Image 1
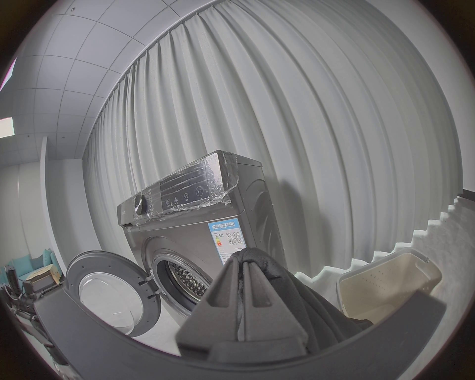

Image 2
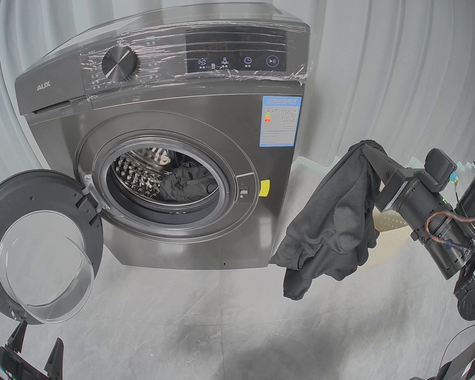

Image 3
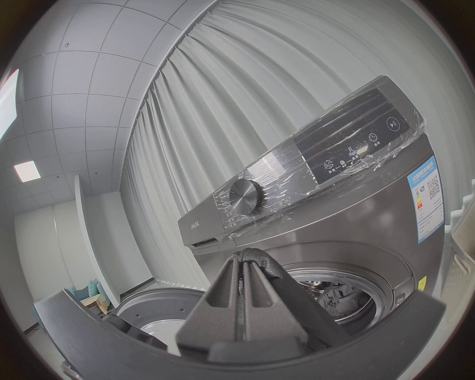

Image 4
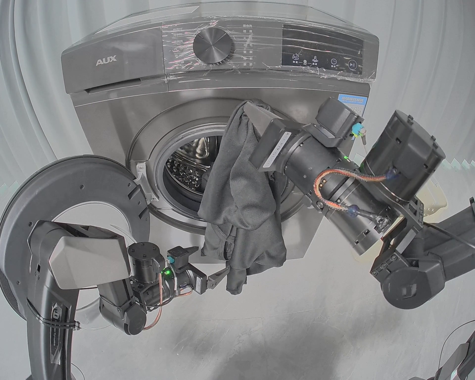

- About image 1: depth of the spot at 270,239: 39.1 centimeters
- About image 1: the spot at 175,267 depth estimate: 50.1 centimeters
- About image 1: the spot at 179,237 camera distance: 29.8 centimeters
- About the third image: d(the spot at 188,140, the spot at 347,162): 113.9 centimeters
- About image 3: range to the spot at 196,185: 106.0 centimeters
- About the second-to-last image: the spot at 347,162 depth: 12.7 centimeters
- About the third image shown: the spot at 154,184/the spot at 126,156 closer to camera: the spot at 154,184
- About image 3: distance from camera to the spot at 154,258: 224.1 centimeters
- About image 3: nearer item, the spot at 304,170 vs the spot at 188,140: the spot at 304,170
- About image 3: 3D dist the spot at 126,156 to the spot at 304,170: 365.2 centimeters
